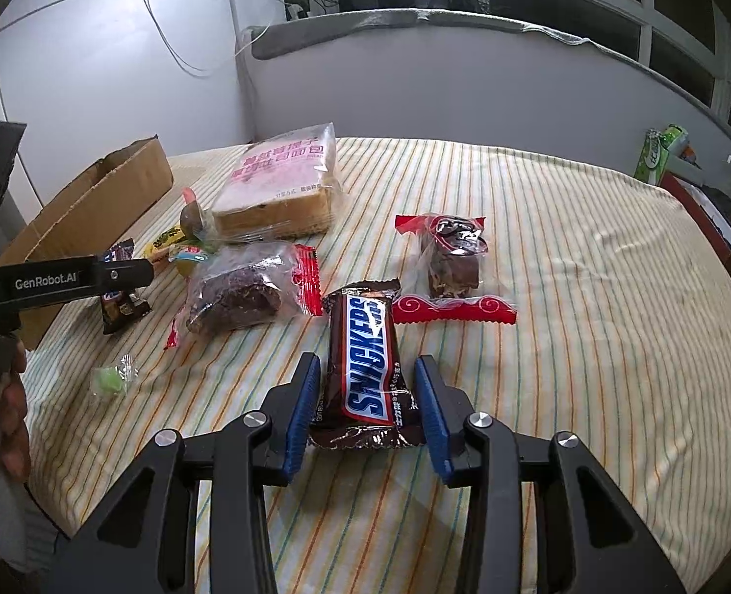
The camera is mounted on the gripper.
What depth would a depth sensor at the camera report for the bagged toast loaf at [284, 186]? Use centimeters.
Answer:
18.1cm
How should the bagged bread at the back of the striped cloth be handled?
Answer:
It should be grasped gently so that the soft bread is not crushed.
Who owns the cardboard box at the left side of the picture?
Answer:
Cannot be determined from the photo.
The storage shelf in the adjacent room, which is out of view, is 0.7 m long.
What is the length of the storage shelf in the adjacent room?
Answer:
The storage shelf is 0.7 m long.
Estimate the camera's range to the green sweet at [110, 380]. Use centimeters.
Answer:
12.4cm
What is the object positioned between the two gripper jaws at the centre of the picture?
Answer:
A wrapped Snickers bar.
